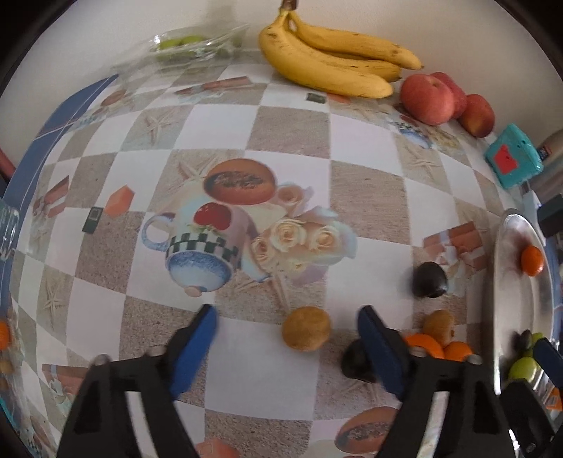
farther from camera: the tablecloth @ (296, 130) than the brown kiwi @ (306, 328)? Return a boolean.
true

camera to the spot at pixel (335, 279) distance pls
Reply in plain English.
Close to 5.2 inches.

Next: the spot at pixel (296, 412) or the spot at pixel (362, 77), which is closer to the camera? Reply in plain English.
The spot at pixel (296, 412) is nearer the lens.

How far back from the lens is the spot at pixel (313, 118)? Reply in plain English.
Maybe 6.8 inches.

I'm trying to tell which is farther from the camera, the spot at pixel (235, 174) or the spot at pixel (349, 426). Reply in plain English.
The spot at pixel (235, 174) is the farther one.

